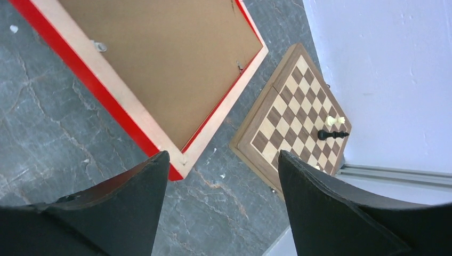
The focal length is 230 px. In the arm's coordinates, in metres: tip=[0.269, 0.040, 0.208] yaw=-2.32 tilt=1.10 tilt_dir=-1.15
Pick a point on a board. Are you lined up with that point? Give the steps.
Board: at (296, 104)
Where the gripper would land if it went straight down: (179, 152)
Gap right in the image ≈ 0.314 m
Gap up in the image ≈ 0.093 m
Image right, in the arm's axes = (cos(yaw), sin(yaw)) = (cos(-2.32), sin(-2.32)) = (-0.681, -0.732)
Image up, in the arm's axes = (-sin(yaw), cos(yaw)) = (0.732, -0.681)
Move = gap right × image right + gap up × image up = 0.314 × (-0.681, -0.732) + 0.093 × (0.732, -0.681) = (-0.146, -0.293) m
Goal = tip + move = (0.269, 0.040) + (-0.146, -0.293) = (0.123, -0.253) m
Distance to move = √((-0.146)² + (-0.293)²) = 0.327 m
Lined up (within 0.02 m)? 0.327 ≥ 0.02, so no
